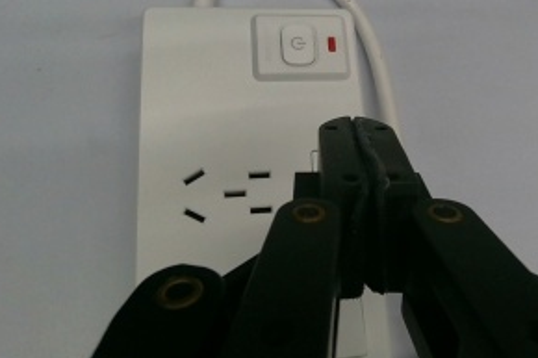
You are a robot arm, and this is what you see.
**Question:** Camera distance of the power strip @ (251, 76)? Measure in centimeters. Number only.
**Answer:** 15.7

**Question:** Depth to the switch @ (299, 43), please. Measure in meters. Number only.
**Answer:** 0.161

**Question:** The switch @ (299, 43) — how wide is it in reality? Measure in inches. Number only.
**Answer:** 0.5

